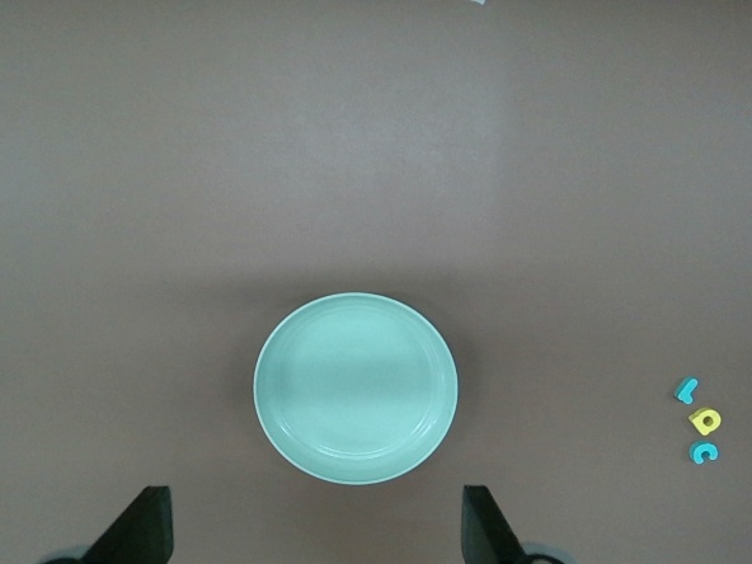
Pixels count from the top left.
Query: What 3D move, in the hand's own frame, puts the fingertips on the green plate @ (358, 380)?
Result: 19 millimetres right; 37 millimetres down; 329 millimetres forward
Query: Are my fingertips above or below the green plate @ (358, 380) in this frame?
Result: below
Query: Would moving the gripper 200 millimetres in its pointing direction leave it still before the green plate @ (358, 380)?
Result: yes
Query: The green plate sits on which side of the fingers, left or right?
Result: right
